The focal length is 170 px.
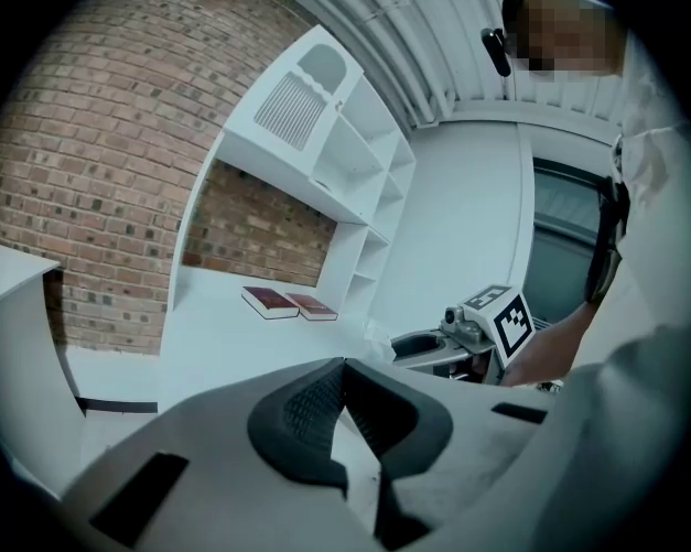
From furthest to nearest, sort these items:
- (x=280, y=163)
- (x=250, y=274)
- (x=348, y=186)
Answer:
(x=348, y=186), (x=250, y=274), (x=280, y=163)

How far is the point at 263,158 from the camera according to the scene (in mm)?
426

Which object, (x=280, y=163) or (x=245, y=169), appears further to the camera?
(x=245, y=169)

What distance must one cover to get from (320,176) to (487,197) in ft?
4.357

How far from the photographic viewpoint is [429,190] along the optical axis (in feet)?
4.391

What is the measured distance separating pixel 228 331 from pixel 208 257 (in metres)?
0.402

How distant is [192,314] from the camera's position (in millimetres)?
326

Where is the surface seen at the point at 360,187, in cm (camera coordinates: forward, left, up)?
(93.7, -9.3, 53.2)

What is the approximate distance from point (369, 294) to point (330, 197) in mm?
715

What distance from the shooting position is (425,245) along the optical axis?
1296 mm

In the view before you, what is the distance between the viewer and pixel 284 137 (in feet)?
1.310

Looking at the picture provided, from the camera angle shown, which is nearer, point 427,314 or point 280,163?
point 280,163

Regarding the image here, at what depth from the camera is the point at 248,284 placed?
26.54 inches

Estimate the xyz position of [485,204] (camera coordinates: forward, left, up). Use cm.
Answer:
(106.2, -113.4, 58.4)

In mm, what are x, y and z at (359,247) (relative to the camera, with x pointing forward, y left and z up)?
(925, -80, 161)

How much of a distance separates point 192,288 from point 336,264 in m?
0.723

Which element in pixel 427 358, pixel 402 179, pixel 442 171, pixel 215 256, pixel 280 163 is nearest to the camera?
pixel 427 358

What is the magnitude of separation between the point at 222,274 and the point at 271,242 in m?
0.271

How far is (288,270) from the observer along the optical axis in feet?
2.839

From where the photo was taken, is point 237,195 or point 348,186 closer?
point 237,195

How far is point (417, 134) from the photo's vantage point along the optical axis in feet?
4.793

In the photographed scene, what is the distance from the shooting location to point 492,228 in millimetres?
1021

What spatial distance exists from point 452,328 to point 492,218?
141.2cm
